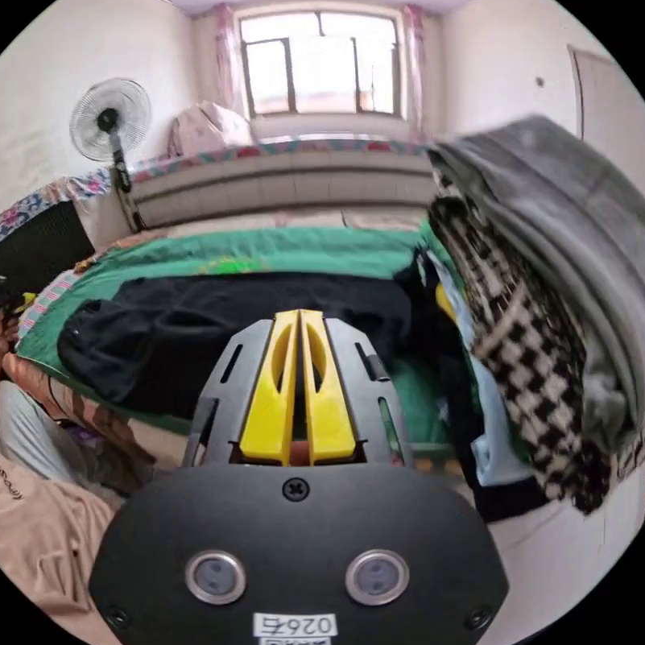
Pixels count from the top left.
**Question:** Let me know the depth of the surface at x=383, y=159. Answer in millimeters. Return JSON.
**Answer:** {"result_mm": 1505}

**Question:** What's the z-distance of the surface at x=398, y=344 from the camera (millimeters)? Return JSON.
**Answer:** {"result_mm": 532}

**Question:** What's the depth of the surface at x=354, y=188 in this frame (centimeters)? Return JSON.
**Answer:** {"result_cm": 165.8}

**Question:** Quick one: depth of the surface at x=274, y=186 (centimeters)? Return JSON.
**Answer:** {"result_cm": 160.8}

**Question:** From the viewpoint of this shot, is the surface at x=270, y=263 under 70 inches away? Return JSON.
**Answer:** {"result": true}

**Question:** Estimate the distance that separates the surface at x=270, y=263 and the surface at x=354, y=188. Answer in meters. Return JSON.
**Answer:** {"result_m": 1.296}

